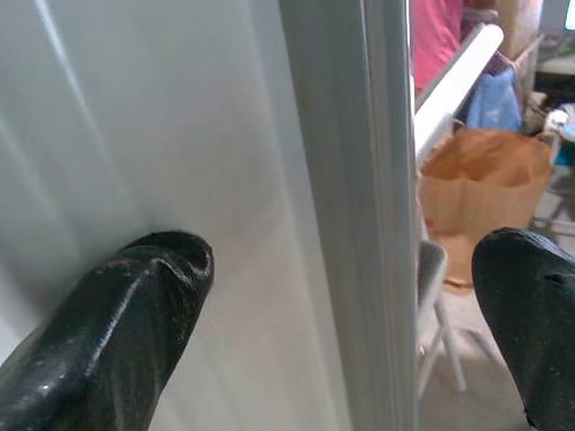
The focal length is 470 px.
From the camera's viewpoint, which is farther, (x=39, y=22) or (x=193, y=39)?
(x=193, y=39)

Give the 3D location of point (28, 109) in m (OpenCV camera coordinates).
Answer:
(-0.041, -0.017, 0.076)

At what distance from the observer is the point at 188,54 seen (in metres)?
0.099

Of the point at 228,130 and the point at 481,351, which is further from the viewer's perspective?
the point at 481,351

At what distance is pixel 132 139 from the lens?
0.092m

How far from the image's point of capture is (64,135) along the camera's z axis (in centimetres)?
8.1

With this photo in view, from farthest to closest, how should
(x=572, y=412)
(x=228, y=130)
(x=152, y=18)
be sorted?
(x=228, y=130) > (x=152, y=18) > (x=572, y=412)

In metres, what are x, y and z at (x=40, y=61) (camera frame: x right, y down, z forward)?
(-0.039, -0.024, 0.076)

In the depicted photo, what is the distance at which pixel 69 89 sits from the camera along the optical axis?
8.1 centimetres

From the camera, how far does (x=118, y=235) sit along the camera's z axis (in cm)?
9.1

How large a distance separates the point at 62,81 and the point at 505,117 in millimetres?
1216

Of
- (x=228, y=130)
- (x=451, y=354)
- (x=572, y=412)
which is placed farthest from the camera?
(x=451, y=354)

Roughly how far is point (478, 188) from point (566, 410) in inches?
36.67

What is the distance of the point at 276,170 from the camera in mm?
141

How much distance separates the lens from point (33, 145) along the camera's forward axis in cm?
7.7

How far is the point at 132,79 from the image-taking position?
9.0 cm

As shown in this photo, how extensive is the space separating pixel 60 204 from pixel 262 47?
6.5cm

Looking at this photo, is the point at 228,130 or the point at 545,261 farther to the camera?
the point at 228,130

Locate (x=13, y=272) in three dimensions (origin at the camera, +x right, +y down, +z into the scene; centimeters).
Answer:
(-4.6, 1.0, 8.0)

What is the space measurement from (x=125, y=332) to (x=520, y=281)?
2.57 inches

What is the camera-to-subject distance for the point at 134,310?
0.224ft

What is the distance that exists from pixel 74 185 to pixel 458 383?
95.4 cm
